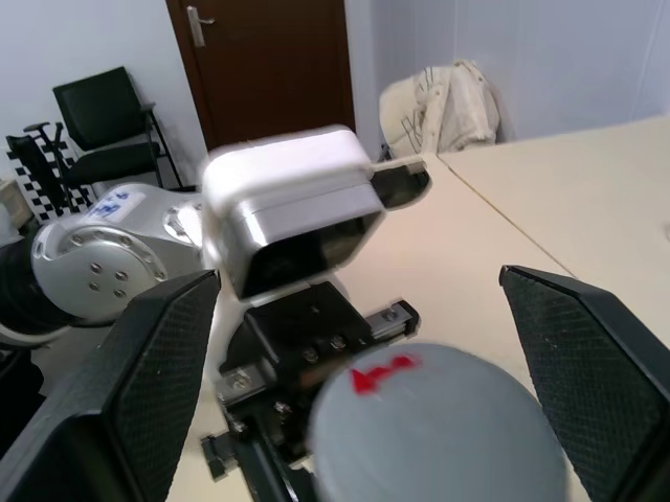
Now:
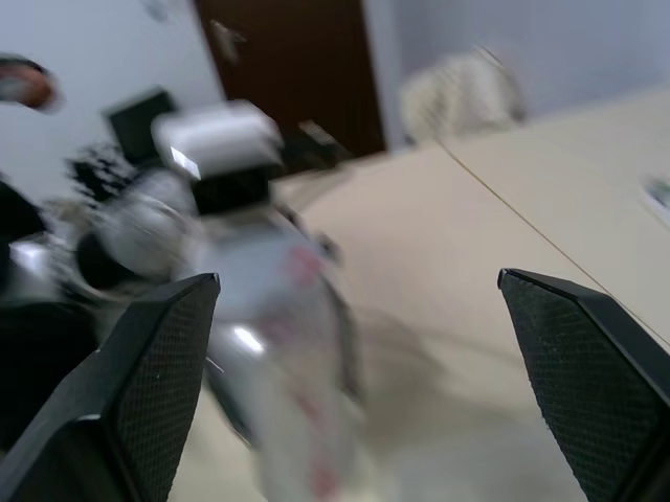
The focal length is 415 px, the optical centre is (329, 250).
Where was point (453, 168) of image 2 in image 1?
[453, 190]
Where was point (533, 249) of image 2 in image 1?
hidden
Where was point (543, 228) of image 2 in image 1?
[564, 271]
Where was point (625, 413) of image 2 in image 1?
on the gripper
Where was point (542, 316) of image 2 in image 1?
on the gripper
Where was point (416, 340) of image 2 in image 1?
hidden
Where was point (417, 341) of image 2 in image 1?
hidden
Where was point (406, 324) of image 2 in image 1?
hidden
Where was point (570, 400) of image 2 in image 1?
on the gripper
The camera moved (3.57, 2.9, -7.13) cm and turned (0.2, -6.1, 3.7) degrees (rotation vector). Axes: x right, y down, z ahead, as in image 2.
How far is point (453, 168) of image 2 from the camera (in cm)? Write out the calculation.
Same point in image 1: (453, 190)
Lens distortion: small
Corrected for the turn = (453, 190) rotated by (-0.2, 6.1, -3.7) degrees = (498, 180)
Disparity in x = 498 - 453 = 45 px
Pixels from centre = 498 - 329 = 169 px
Depth = (focal length * move right - pixels from centre * move ahead) / disparity = (415 * 3.57 - 169 * (-7.13)) / 45 = (1481.55 - (-1204.97)) / 45 = 2686.52 / 45 = 59.7 cm
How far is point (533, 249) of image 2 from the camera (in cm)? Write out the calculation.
Same point in image 1: hidden, so can't triangulate
Depth: about 40.4 cm
